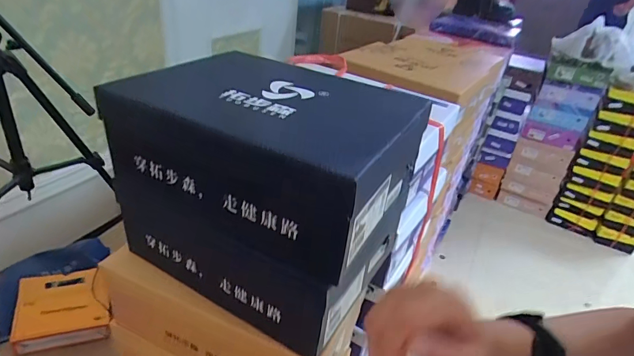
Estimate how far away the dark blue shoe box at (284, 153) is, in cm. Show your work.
Endpoints: (95, 98), (414, 168)
True size ≈ 37.0 cm
Size in pixels = sqrt((414 - 95)^2 + (168 - 98)^2) = 327 px
Focal length ≈ 390 px
Distance from the camera = focal length * true size / size in pixels = 390 * 37.0 / 327 = 44.1 cm
